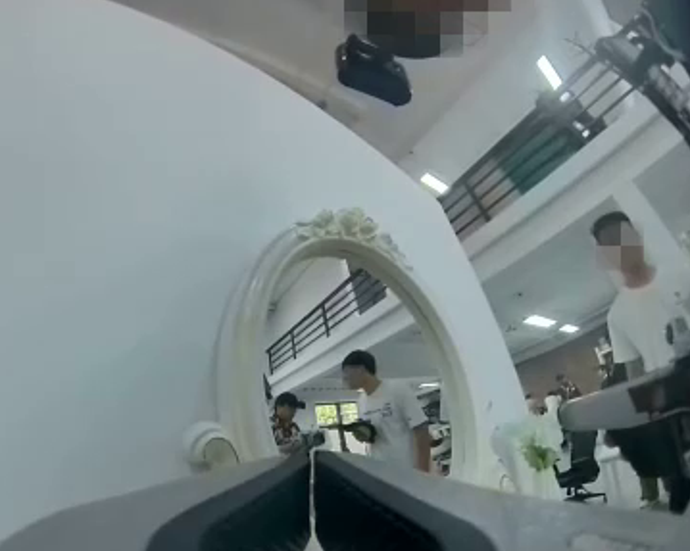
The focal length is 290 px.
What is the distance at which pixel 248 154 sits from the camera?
2.152 ft

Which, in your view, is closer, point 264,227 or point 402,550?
point 402,550

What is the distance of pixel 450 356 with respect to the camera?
0.63m

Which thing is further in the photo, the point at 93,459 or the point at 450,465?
the point at 450,465

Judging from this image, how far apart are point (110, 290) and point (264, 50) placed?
14.421ft

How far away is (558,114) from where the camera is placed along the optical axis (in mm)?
2829

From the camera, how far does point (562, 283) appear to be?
3508 millimetres

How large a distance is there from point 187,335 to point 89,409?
0.15 m

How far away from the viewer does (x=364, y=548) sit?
0.07 metres

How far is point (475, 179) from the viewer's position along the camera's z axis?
11.461ft

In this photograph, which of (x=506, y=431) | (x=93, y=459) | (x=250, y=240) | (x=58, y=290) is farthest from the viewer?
(x=506, y=431)

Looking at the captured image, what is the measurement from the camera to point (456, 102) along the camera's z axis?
4.16m

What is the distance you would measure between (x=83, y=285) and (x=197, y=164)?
341 millimetres

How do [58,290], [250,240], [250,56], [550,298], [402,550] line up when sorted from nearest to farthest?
[402,550], [58,290], [250,240], [250,56], [550,298]

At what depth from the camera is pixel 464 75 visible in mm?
3775

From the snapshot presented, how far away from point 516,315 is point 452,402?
4473mm

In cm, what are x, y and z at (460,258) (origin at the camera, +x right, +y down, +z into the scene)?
(44.1, -7.1, 109.0)

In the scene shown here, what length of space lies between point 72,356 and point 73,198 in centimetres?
25.6

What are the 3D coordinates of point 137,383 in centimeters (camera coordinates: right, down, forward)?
(-24.5, 12.3, 27.8)

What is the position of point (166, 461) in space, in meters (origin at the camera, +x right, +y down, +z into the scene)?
(-0.200, 0.207, 0.250)

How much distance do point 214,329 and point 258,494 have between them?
349mm

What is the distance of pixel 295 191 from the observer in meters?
0.68
